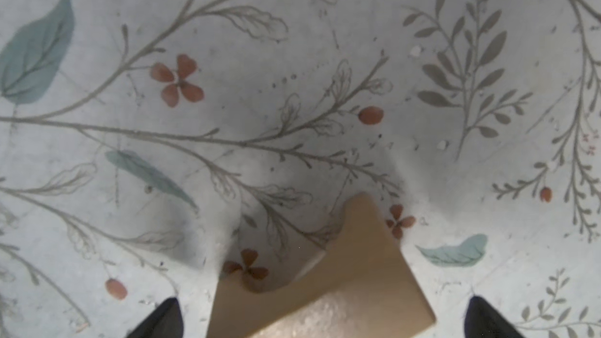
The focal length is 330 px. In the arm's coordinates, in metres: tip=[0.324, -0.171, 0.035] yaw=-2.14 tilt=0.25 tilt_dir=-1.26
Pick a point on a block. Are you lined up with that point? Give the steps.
Block: at (310, 323)
Spot straight below the gripper: (320, 319)
Gap right in the image ≈ -0.004 m
Gap up in the image ≈ 0.006 m
Image right, in the arm's axes = (cos(yaw), sin(yaw)) = (cos(-2.14), sin(-2.14)) = (-0.539, -0.842)
Image up, in the arm's axes = (-sin(yaw), cos(yaw)) = (0.842, -0.539)
Move = gap right × image right + gap up × image up = -0.004 × (-0.539, -0.842) + 0.006 × (0.842, -0.539) = (0.007, 0.000) m
New position = tip + move = (0.324, -0.171) + (0.007, 0.000) = (0.331, -0.171) m
Length of the move = √(0.007² + 0.000²) = 0.007 m
Lined up (within 0.02 m)? 0.007 < 0.02, so yes
